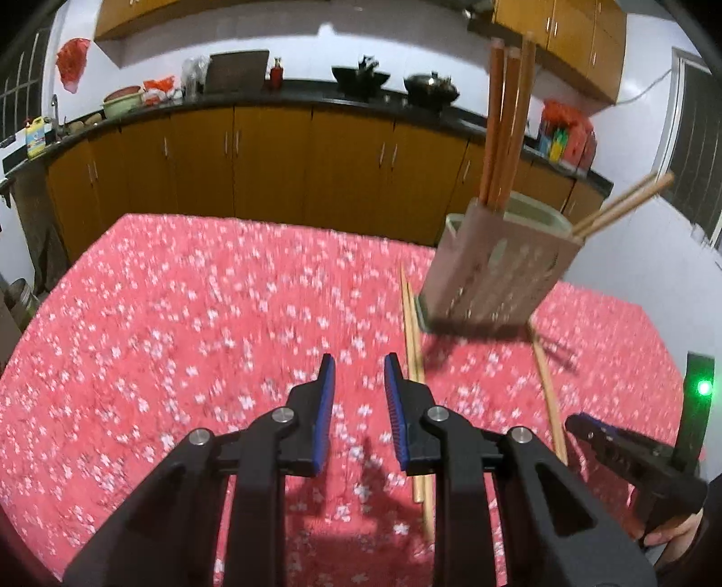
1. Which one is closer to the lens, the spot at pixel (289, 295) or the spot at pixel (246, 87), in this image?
The spot at pixel (289, 295).
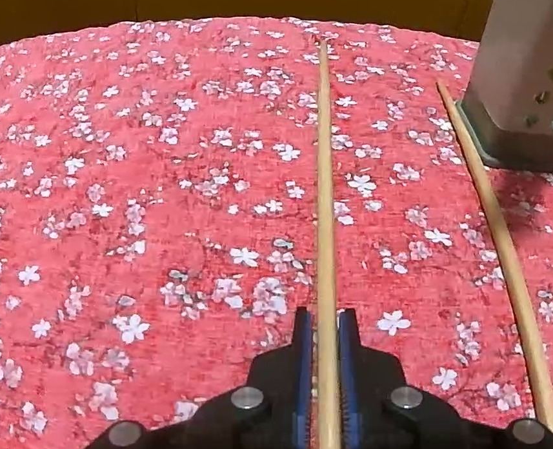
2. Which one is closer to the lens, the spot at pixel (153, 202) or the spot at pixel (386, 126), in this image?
The spot at pixel (153, 202).
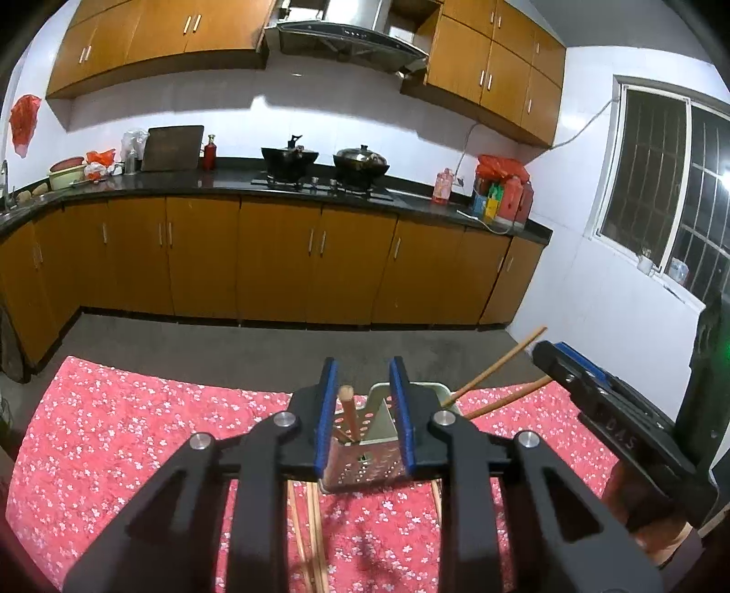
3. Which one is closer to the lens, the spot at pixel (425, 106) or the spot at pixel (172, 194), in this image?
The spot at pixel (172, 194).
